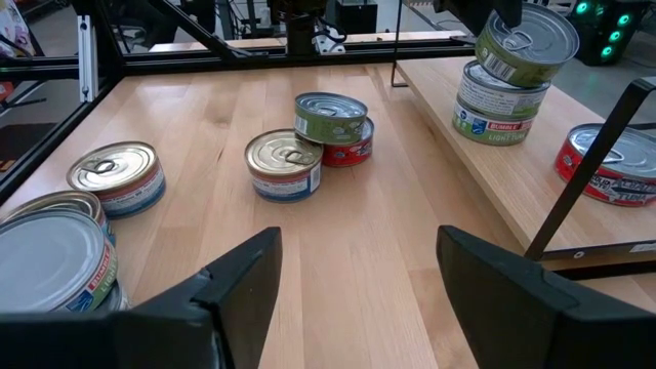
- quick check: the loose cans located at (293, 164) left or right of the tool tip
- I'd say left.
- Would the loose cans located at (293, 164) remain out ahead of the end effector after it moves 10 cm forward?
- yes
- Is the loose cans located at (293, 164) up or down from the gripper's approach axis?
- Move down.
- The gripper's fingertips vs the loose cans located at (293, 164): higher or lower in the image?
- In the image, the gripper's fingertips appear lower than the loose cans located at (293, 164).
